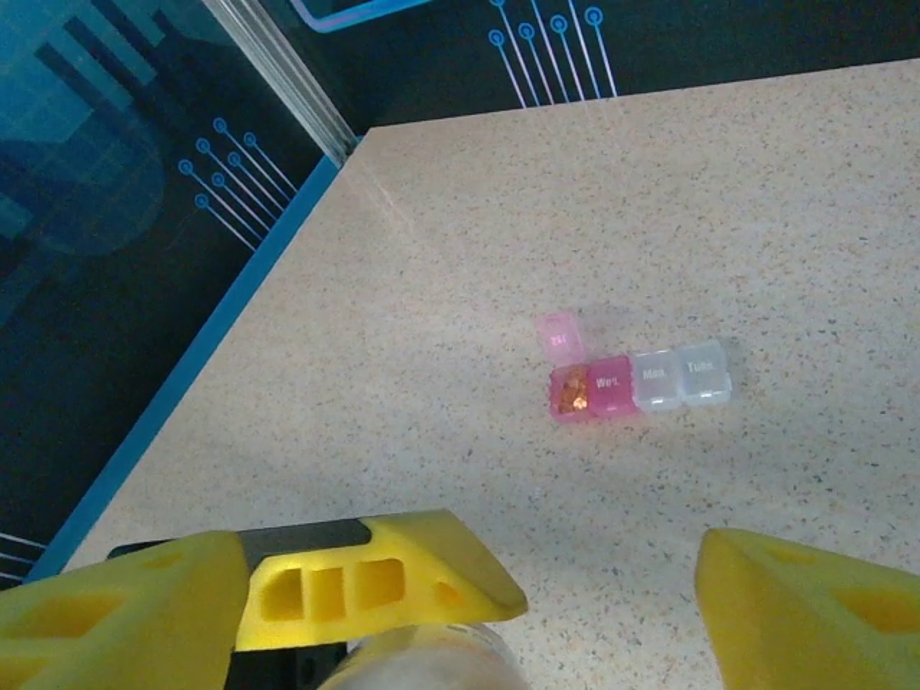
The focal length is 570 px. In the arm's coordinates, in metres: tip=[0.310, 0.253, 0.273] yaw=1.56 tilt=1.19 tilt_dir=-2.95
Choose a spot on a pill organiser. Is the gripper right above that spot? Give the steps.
Pill organiser: pixel (634, 384)
Going straight down, the gripper lands: below the image
Error right in the image ≈ 0.008 m
Error up in the image ≈ 0.182 m
Image right, in the arm's axes = (cos(yaw), sin(yaw)) = (cos(1.56), sin(1.56)) = (0.011, 1.000)
Image up, in the arm's axes = (-sin(yaw), cos(yaw)) = (-1.000, 0.011)
Move = error right × image right + error up × image up = 0.008 × (0.011, 1.000) + 0.182 × (-1.000, 0.011) = (-0.182, 0.010) m
Goal = tip + move = (0.310, 0.253) + (-0.182, 0.010) = (0.128, 0.263) m
Distance to move = √((-0.182)² + 0.010²) = 0.182 m
Lined up (within 0.02 m)? 0.182 ≥ 0.02, so no
